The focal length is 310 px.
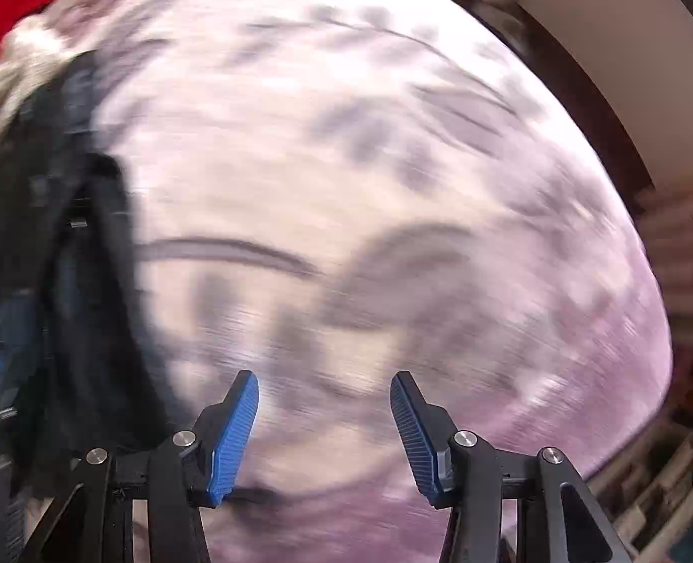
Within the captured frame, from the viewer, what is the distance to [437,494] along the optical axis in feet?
0.197

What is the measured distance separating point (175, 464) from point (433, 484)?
0.064m

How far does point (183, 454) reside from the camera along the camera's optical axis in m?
0.062

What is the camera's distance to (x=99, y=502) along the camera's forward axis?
3.8cm

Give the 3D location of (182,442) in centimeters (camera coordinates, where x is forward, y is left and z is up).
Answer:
(6.6, 4.3, -4.3)

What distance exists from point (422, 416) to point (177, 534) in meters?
0.072

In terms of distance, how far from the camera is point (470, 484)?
2.17 inches

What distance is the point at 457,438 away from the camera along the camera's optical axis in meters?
0.072

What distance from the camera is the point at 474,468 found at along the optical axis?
6.0cm

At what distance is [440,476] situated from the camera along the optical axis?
63 millimetres

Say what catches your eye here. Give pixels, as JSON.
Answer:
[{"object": "jacket", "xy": [75, 269]}]

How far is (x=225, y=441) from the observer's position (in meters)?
0.073

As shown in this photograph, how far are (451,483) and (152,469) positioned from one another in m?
0.074

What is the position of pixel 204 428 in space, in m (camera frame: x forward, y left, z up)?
(0.075, 0.041, -0.042)
